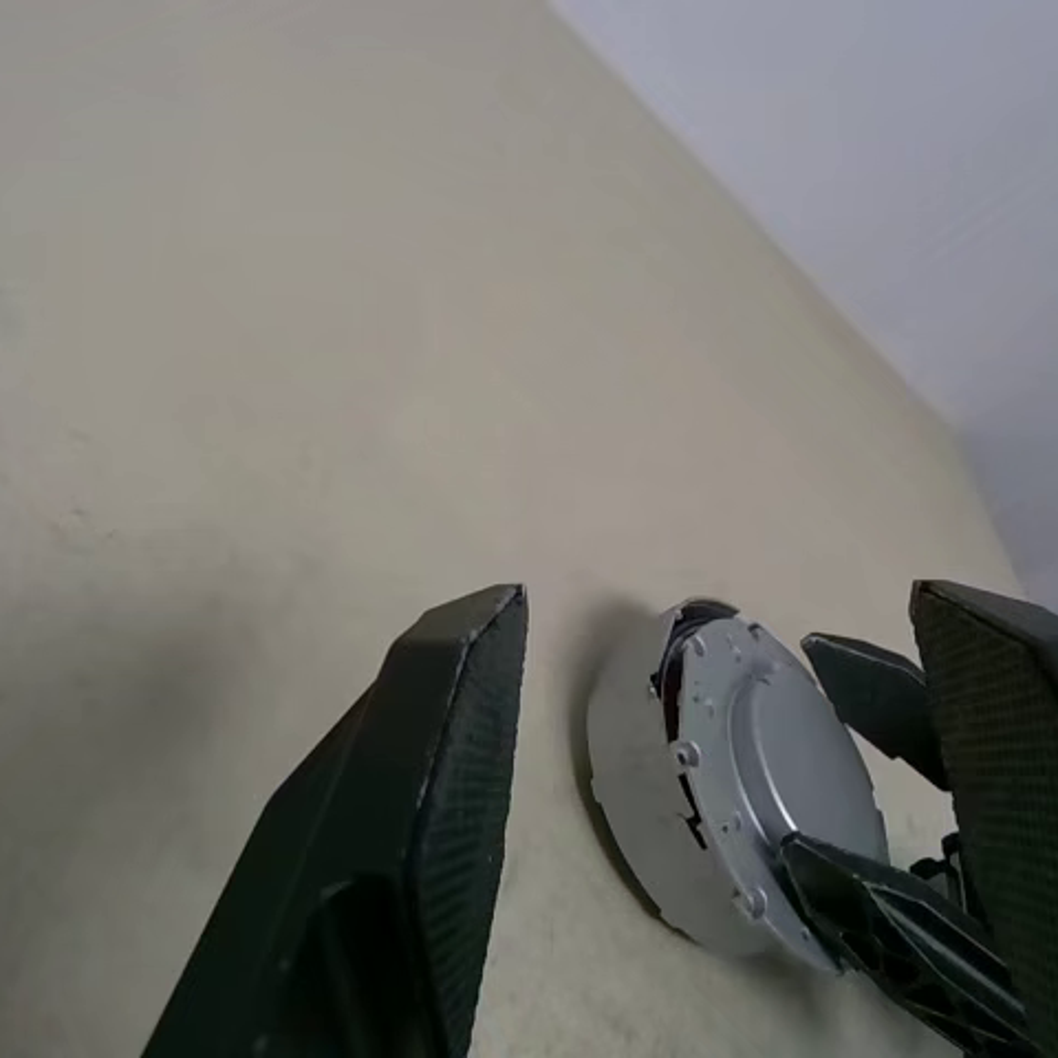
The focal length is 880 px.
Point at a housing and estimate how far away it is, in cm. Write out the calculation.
Pixel: (635, 772)
Endpoints: (649, 629), (829, 971)
Size in the image = √((829 − 649)² + (971 − 629)²) = 386 px
Actual size ≈ 8.3 cm
Distance from the camera = focal length × actual size ÷ size in the image = 880 × 8.3 ÷ 386 = 18.9 cm
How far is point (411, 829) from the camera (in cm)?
6.2
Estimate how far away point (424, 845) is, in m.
0.06
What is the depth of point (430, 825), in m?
0.06
